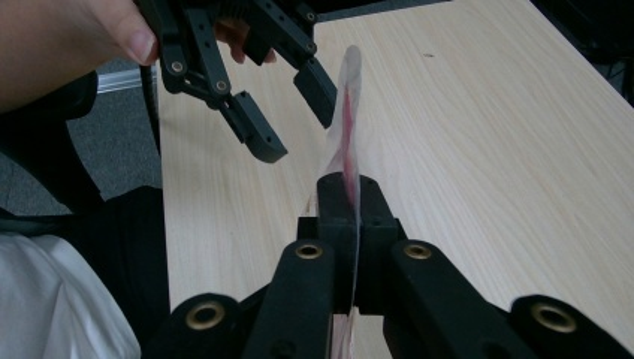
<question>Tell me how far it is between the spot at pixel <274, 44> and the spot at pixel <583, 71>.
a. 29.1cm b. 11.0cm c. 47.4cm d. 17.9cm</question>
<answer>c</answer>
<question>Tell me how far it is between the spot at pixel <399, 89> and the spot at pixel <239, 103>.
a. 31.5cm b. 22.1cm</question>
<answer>a</answer>
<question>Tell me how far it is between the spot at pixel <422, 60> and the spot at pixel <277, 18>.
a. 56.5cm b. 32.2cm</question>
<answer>b</answer>
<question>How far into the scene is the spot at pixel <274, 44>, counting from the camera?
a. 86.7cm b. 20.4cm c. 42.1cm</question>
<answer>b</answer>
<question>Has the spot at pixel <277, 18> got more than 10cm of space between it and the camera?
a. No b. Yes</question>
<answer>b</answer>
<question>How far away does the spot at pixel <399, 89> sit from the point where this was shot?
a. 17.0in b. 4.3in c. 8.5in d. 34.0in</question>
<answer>a</answer>
